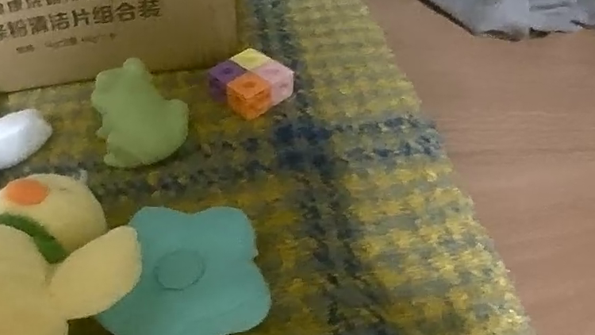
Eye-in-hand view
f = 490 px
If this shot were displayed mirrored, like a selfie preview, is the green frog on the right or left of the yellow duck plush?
left
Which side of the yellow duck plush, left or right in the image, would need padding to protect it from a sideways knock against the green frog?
right
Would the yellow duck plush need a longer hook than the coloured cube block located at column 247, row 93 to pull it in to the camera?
no
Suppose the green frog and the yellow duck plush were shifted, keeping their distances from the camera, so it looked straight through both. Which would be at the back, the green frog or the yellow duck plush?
the green frog
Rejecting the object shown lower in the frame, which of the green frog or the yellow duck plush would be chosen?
the green frog
